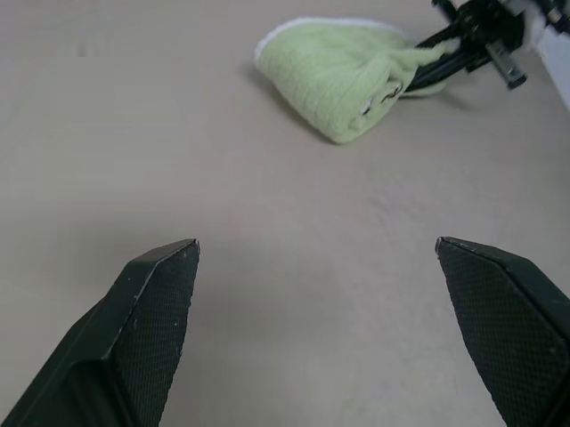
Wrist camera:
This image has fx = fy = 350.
So how much further back is the point at 402,68 than the point at 490,360, then? In millimetres, please. A rough figure will do. Answer in JSON. Answer: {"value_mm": 177}
Along the viewing direction, how far away is the point at 496,240? In millimetres, please. A rough figure will do. Answer in JSON. Answer: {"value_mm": 214}
Find the depth of the point at 355,395. In millimetres, please. A rough figure will do. Answer in JSON. Answer: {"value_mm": 154}
What distance is the point at 318,187 from the camera at? In millimetres, please. A rough figure will do. Answer in JSON. Answer: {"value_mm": 224}
How much distance separates the camera from the point at 371,390? In millimetres, please. A rough figure will do. Answer in JSON. Answer: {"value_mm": 157}
For the log: distance between the point at 490,360 and the point at 496,240? In millimetres, please. A rough figure will do. Answer in JSON. Answer: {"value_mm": 161}
